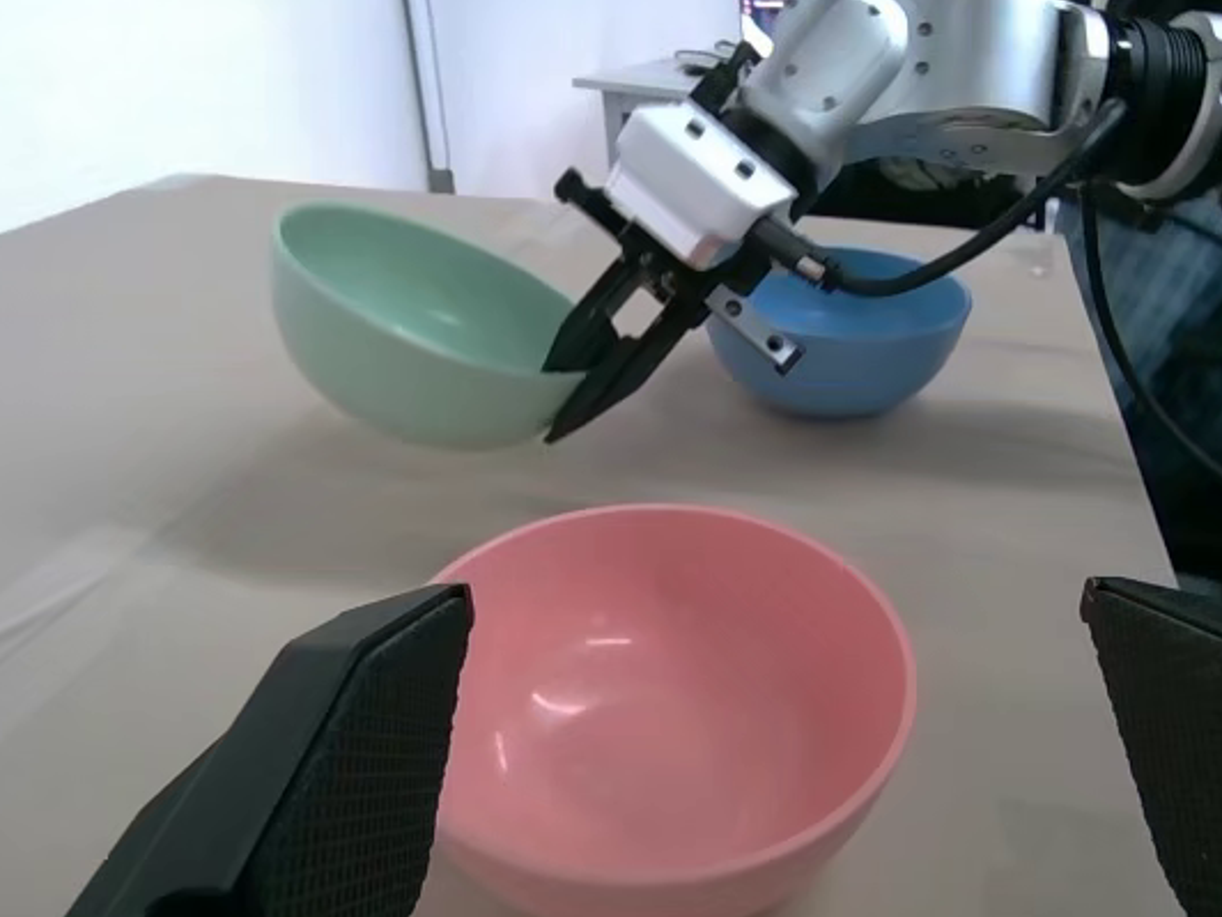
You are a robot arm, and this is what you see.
Query: the green bowl located at x=432, y=297, width
Result: about 0.111 m
Query: Can you tell how far the green bowl located at x=432, y=297 is from the camera?
Result: about 0.405 m
Query: What's the range from the camera to the pink bowl located at x=687, y=706?
Result: about 0.271 m
Query: At what distance from the camera does the blue bowl located at x=913, y=334 appear?
Result: about 0.417 m
